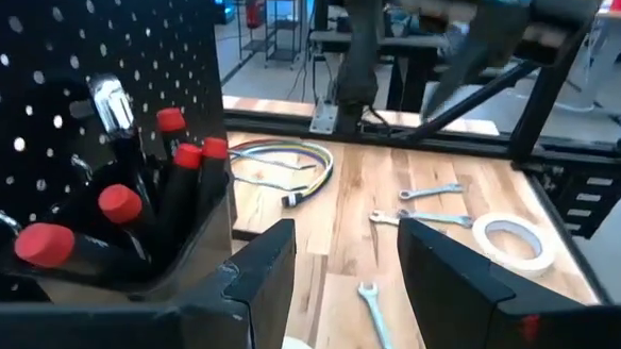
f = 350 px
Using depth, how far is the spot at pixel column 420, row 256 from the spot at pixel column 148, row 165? approx. 19.1 cm
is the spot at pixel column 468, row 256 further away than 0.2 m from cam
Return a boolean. false
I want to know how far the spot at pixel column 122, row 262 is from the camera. approx. 15.4 cm
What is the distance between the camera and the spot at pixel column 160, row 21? approx. 28.2 cm
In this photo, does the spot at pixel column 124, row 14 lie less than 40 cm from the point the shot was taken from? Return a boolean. true
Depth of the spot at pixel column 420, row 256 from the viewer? approx. 8.9 cm
